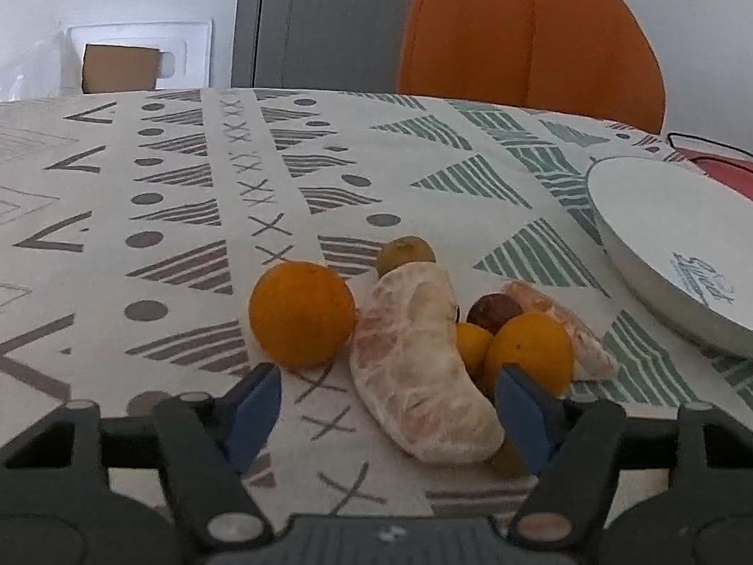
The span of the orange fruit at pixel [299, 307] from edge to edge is 39 mm.
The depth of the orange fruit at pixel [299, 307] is 187 mm.
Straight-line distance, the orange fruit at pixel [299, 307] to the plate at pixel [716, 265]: 291 mm.
